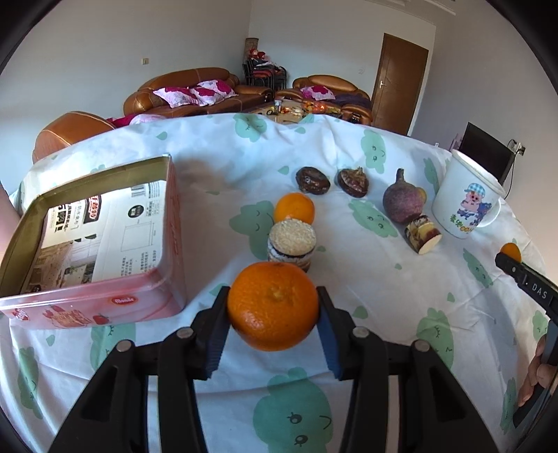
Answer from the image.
Question: Need the camera-distance difference: the point at (356, 267) minus the point at (394, 301). A rough figure will do.
Answer: 2 centimetres

Question: How far are the point at (408, 262) and the point at (321, 372) from each other? A rough figure will do.
Answer: 13 centimetres

Question: Please estimate how far the point at (356, 267) lies from the point at (366, 104). A rough figure will do.
Answer: 366 centimetres

Question: What's the 3D distance the point at (281, 116) to the point at (394, 301)? A rough figure will do.
Answer: 176 centimetres

Question: From where the camera stands, is the point at (281, 116) or the point at (353, 89) closer?
Answer: the point at (281, 116)

